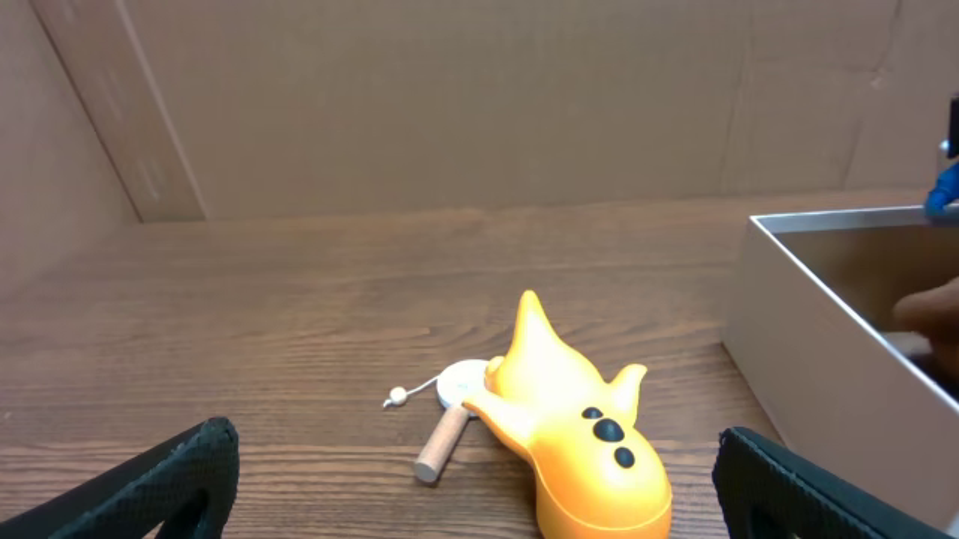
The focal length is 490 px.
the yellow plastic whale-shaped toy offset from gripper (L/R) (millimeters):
right 40
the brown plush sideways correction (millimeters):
right 256
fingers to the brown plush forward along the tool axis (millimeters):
169
